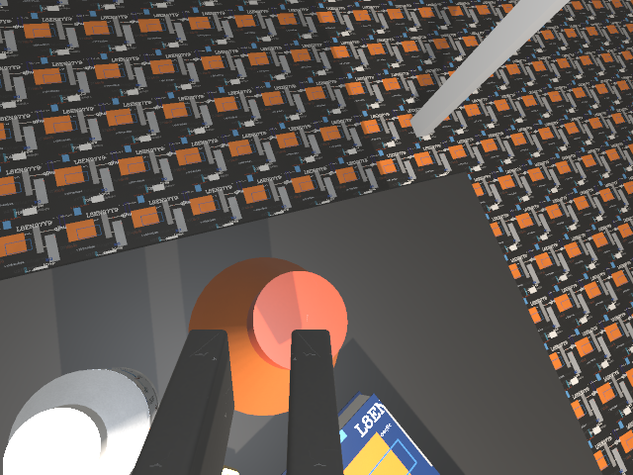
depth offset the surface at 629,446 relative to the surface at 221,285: 134.6 centimeters
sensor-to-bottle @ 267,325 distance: 11.5 centimeters
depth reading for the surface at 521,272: 159.6 centimeters
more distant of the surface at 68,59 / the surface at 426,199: the surface at 68,59
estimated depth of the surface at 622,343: 164.5 centimeters
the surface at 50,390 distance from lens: 16.3 centimeters
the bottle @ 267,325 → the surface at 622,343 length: 202.7 centimeters
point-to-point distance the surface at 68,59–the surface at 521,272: 183.6 centimeters
